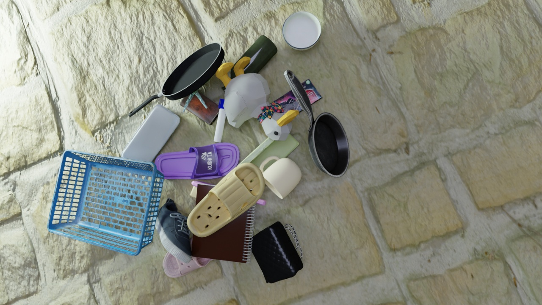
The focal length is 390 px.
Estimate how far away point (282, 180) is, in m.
1.091
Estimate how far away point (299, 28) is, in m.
1.166
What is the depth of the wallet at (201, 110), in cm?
122.8
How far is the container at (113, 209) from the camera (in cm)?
114.9
